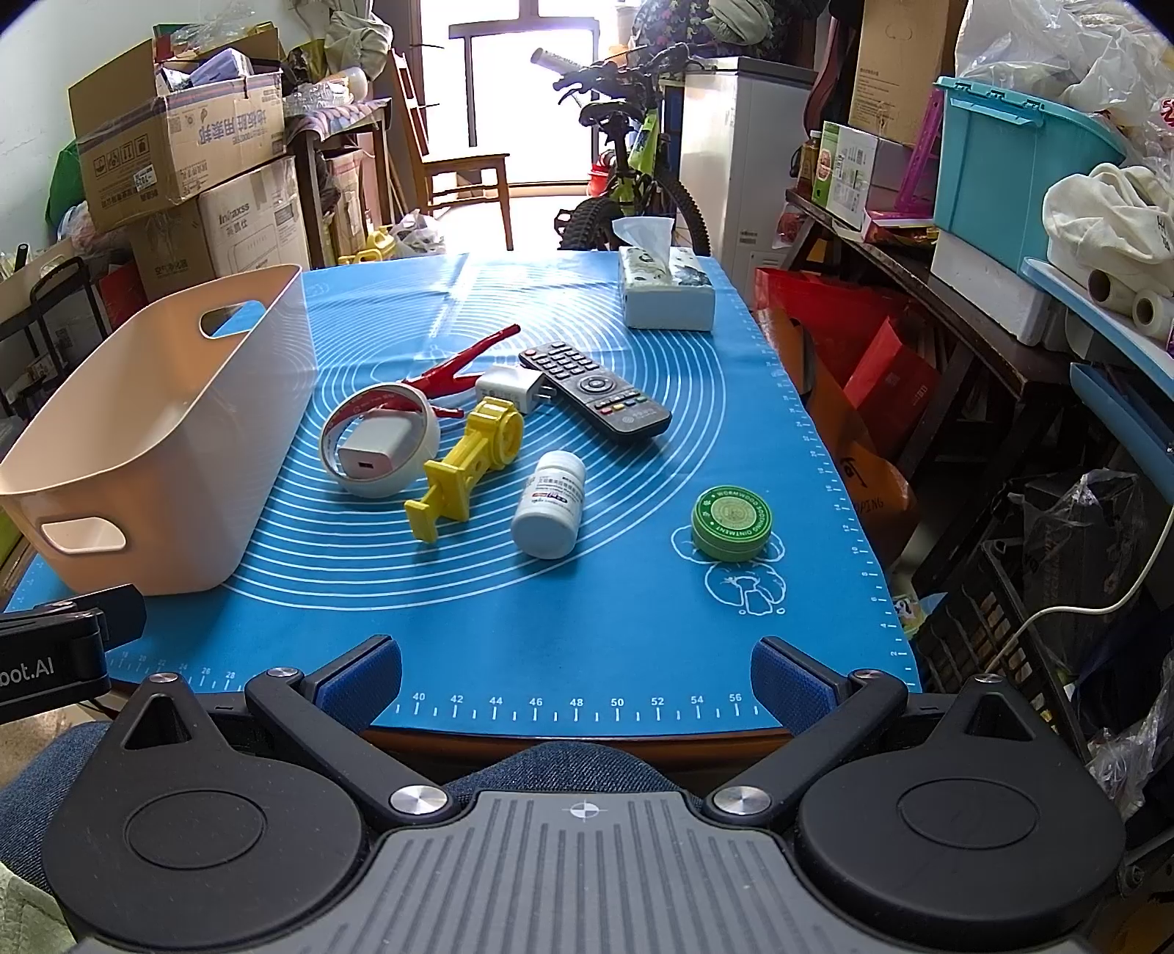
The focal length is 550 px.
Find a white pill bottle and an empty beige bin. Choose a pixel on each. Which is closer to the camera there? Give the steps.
White pill bottle: pixel (550, 504), depth: about 30.1 cm
Empty beige bin: pixel (177, 441), depth: about 22.7 cm
Comparison: 22.7 < 30.1
Closer: empty beige bin
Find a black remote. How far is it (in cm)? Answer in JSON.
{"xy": [596, 392], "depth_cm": 41.0}
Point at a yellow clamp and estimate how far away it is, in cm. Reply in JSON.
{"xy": [470, 462], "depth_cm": 33.6}
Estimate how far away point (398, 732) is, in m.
0.242
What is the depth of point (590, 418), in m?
0.400
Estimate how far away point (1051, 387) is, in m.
0.509
